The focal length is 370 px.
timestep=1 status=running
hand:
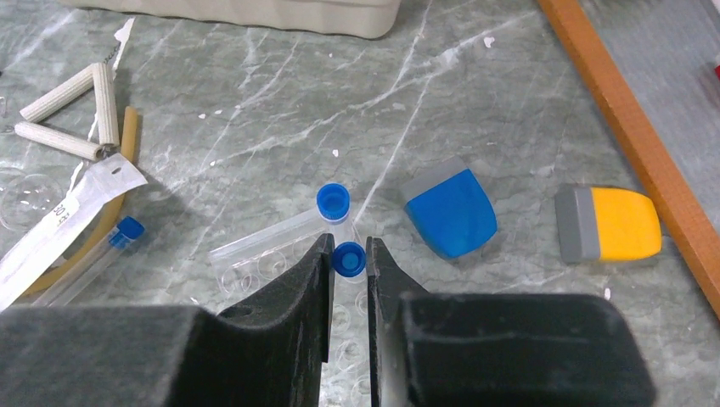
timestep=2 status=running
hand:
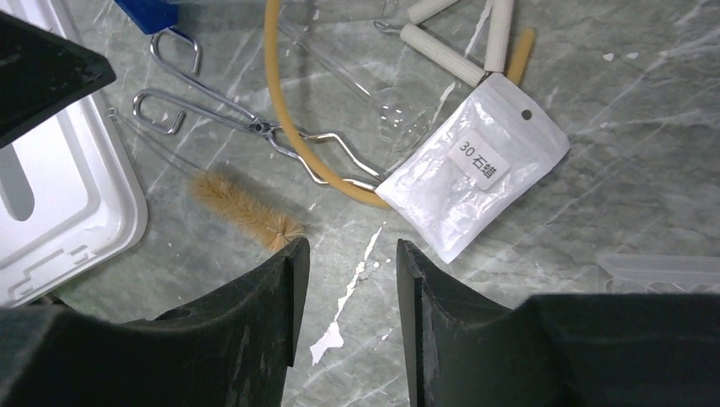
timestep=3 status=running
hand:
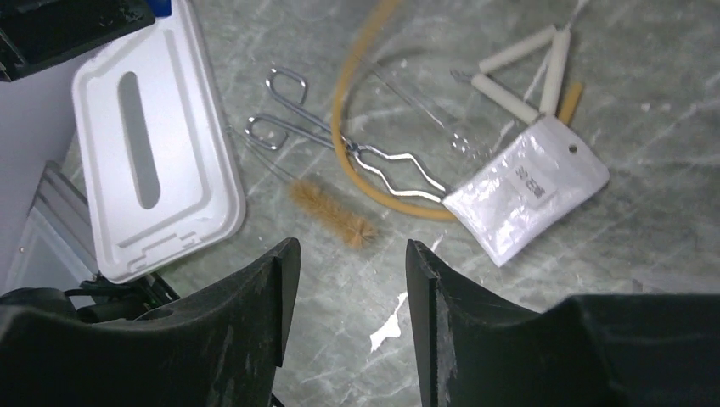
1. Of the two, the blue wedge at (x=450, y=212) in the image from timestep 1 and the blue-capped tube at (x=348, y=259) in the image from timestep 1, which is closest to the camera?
The nearer one is the blue-capped tube.
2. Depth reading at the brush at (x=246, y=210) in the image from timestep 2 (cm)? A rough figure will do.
Roughly 25 centimeters from the viewpoint.
